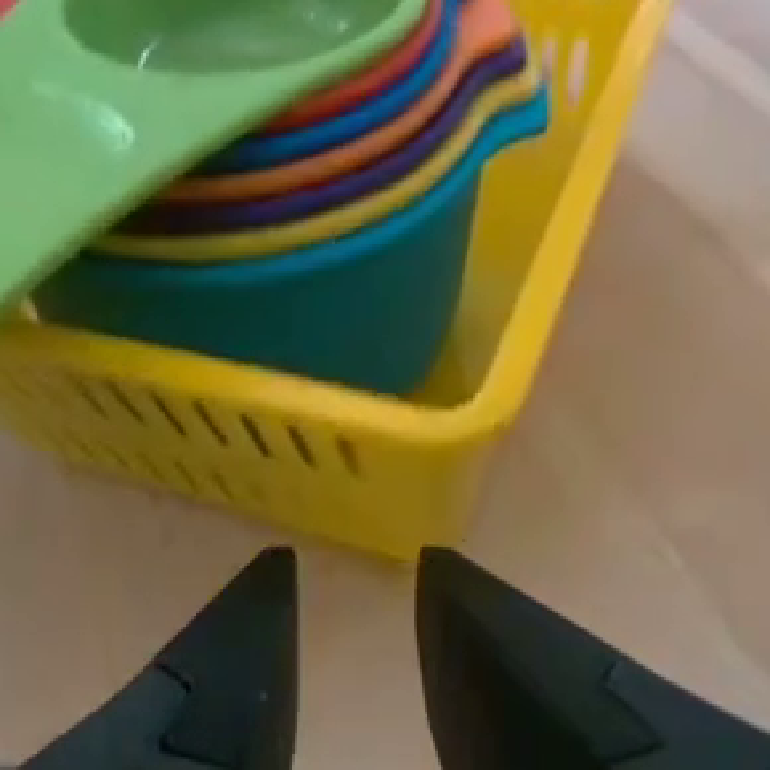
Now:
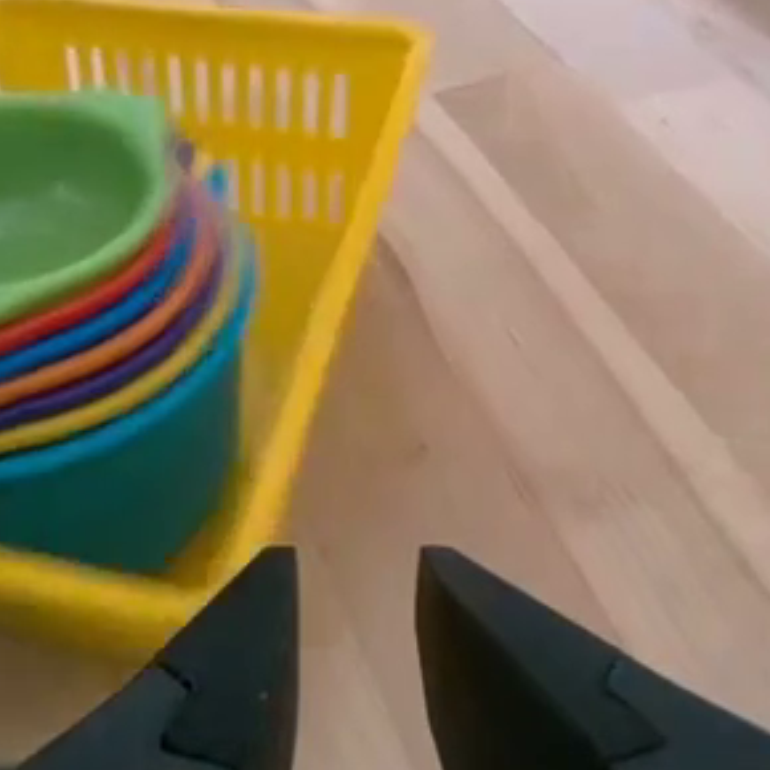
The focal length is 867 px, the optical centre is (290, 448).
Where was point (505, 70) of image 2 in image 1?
out of view
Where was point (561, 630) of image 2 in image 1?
on the gripper
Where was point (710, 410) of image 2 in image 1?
out of view
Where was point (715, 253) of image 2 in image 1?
out of view
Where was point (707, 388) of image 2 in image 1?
out of view
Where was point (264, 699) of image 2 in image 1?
on the gripper
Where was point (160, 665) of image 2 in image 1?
on the gripper
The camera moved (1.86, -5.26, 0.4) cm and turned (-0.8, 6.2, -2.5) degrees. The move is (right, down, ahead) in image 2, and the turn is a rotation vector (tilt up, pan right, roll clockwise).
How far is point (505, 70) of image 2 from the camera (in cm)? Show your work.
Same point in image 1: out of view, so can't triangulate
Depth ≈ 28.0 cm
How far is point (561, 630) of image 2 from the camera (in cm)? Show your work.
Same point in image 1: it moves with the camera, so can't triangulate
Depth ≈ 8.1 cm
